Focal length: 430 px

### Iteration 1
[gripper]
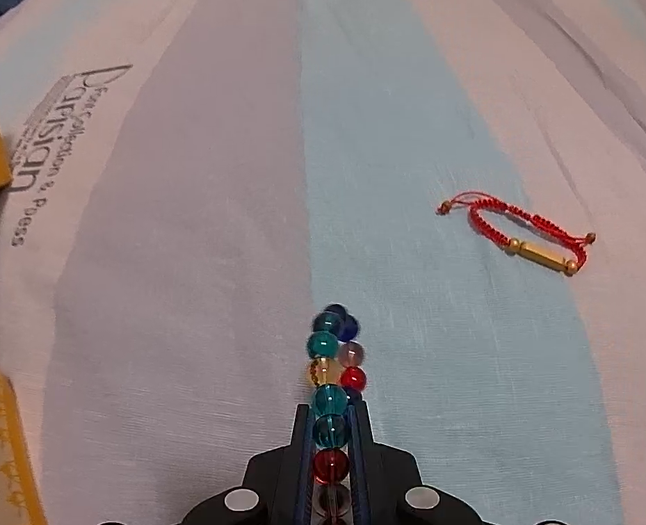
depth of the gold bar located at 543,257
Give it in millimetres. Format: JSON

{"estimate_mm": 224}

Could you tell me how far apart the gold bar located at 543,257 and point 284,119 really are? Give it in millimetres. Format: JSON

{"estimate_mm": 207}

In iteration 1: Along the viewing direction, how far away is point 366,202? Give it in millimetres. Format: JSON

{"estimate_mm": 257}


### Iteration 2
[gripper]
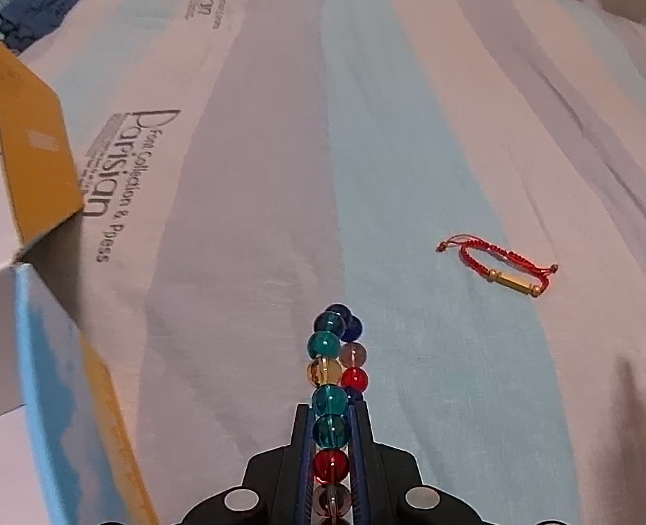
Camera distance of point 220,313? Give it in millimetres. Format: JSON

{"estimate_mm": 295}

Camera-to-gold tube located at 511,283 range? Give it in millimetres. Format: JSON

{"estimate_mm": 312}

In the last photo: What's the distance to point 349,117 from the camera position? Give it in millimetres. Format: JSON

{"estimate_mm": 478}

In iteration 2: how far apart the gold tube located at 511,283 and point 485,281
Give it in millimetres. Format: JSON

{"estimate_mm": 21}

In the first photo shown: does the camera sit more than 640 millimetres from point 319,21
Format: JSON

{"estimate": false}

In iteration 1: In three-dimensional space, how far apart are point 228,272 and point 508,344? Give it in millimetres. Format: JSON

{"estimate_mm": 151}

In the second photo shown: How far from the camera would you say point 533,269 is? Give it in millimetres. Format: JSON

{"estimate_mm": 322}

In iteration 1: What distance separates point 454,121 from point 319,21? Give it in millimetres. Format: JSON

{"estimate_mm": 233}

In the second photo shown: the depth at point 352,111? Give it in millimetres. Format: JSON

{"estimate_mm": 487}

